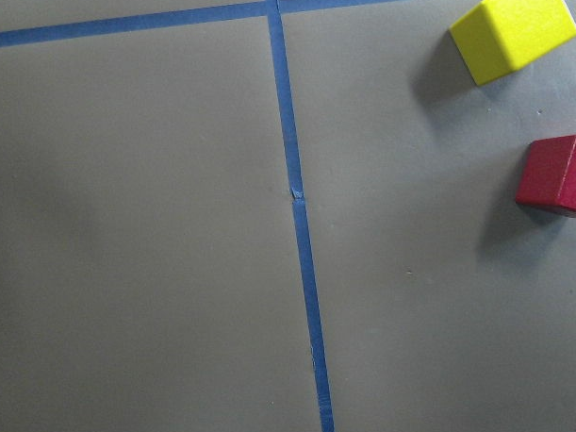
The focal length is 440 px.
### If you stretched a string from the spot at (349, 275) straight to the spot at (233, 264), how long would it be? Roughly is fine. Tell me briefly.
The spot at (233, 264) lies at a distance from the spot at (349, 275) of about 87 millimetres.

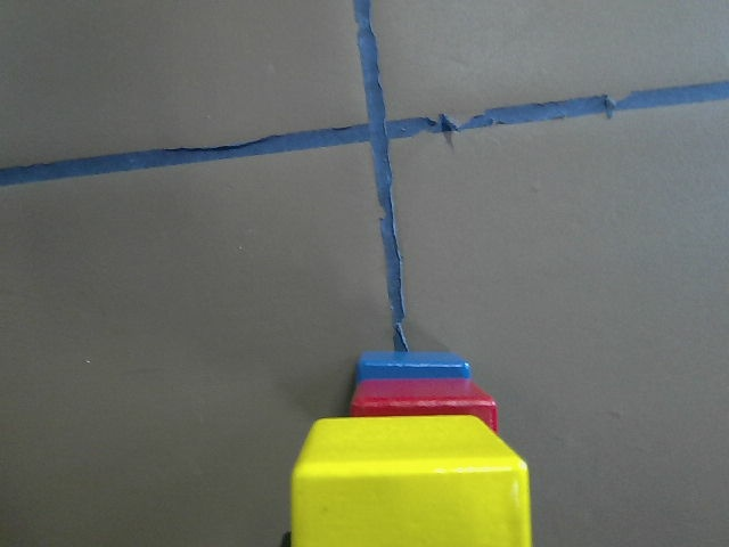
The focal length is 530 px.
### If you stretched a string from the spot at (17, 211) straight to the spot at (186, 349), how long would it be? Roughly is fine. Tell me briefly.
The spot at (186, 349) lies at a distance from the spot at (17, 211) of about 119 millimetres.

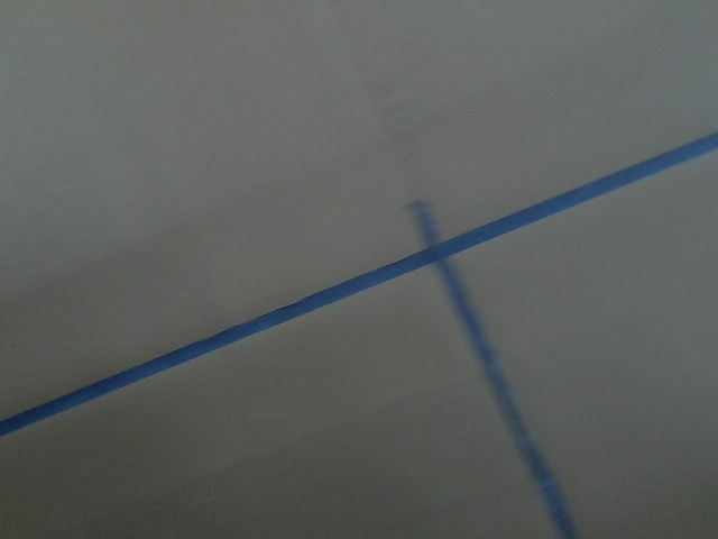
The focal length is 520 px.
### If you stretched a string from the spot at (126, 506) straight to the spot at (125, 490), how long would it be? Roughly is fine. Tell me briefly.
The spot at (125, 490) lies at a distance from the spot at (126, 506) of about 12 millimetres.

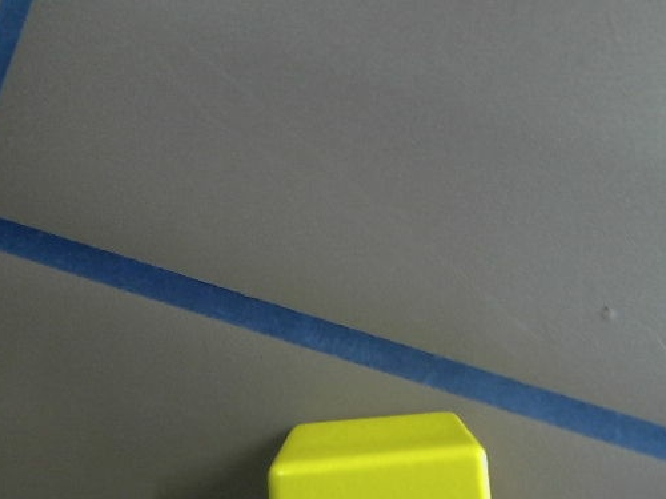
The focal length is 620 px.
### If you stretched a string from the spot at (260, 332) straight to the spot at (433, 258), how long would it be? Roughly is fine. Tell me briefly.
The spot at (433, 258) lies at a distance from the spot at (260, 332) of about 57 millimetres.

